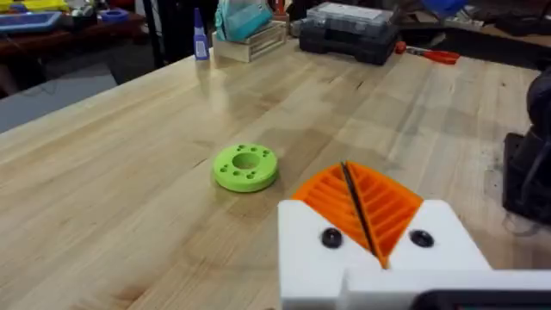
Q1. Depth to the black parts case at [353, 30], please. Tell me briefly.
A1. That's 30.8 in.

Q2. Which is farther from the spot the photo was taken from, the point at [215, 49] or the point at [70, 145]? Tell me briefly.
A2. The point at [215, 49] is further.

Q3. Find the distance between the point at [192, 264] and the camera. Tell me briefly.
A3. About 12.7 in.

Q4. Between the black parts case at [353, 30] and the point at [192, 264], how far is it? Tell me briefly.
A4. It comes to 27.2 in.

